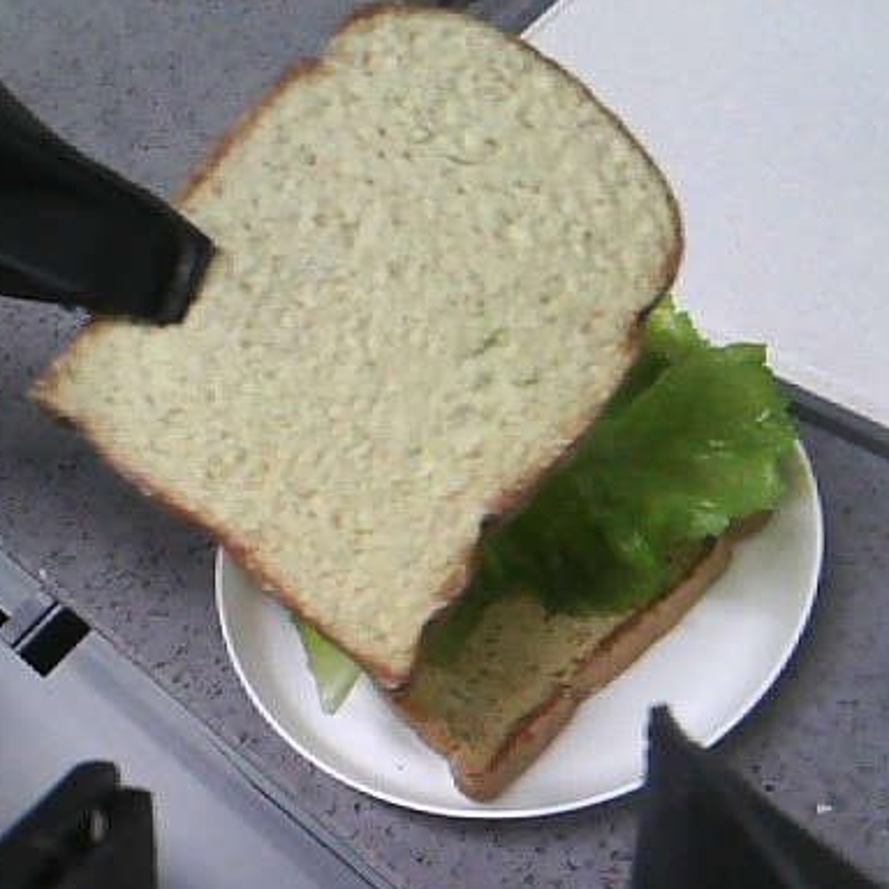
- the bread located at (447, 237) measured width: 107 millimeters
